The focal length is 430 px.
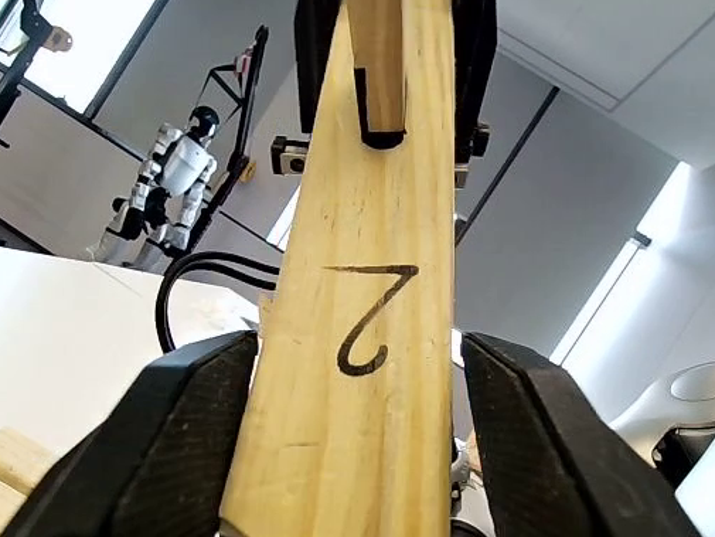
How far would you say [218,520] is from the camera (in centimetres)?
7.3

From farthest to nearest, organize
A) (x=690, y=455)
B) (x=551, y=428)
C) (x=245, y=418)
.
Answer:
1. (x=690, y=455)
2. (x=245, y=418)
3. (x=551, y=428)

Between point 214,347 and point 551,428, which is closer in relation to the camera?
point 551,428

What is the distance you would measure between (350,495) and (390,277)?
4.7 cm

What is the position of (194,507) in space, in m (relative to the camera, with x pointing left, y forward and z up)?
(0.026, 0.065, -0.038)

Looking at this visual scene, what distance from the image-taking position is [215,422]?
76 mm

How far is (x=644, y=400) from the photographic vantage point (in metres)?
0.272

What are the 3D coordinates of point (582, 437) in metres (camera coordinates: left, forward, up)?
(-0.032, 0.058, -0.024)

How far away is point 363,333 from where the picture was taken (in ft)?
0.298

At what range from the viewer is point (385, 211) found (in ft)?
0.355

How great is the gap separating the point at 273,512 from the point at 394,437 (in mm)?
25

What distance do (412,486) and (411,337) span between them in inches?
1.14

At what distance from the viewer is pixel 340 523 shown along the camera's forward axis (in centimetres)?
7.0

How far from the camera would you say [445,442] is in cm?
7.7

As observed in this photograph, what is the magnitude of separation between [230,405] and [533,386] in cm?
5.6

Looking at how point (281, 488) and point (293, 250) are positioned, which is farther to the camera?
point (293, 250)

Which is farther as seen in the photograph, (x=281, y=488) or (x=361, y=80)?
(x=361, y=80)

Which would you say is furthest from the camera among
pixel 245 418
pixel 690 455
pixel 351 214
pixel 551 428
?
pixel 690 455

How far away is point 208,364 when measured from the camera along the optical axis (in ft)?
0.251

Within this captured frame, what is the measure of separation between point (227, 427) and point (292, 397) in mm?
13

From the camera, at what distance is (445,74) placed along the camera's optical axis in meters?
0.129

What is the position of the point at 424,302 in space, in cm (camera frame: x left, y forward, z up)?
(-1.5, 9.4, -0.8)

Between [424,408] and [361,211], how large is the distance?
5.1cm
